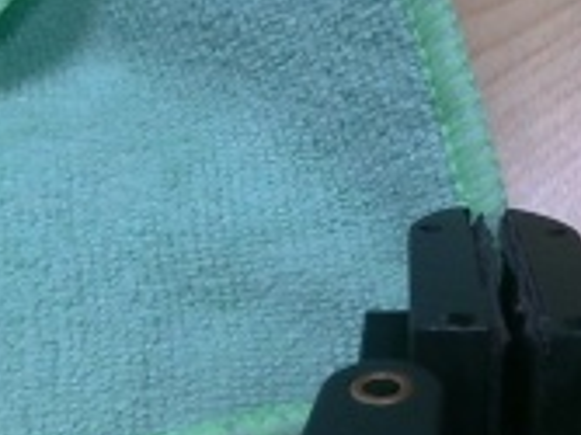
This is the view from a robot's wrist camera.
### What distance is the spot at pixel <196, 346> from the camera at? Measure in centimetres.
I'd estimate 10.0cm.

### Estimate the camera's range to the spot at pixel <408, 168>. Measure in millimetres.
The spot at pixel <408, 168> sits about 106mm away.

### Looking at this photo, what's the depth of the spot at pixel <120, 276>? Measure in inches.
The depth is 4.2in.

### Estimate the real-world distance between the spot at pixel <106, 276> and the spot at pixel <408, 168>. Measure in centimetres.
Just about 4.3cm.

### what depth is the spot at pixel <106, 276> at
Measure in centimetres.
About 10.6cm.

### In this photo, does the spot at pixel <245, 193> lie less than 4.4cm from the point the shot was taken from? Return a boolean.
False

